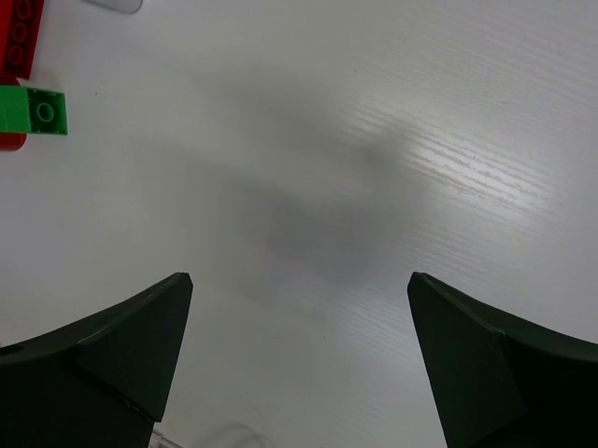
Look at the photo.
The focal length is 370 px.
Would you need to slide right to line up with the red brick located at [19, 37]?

nope

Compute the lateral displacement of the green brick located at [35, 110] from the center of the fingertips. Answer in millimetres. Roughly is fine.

left: 183 millimeters

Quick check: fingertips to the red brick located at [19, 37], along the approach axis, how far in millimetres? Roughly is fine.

approximately 192 millimeters

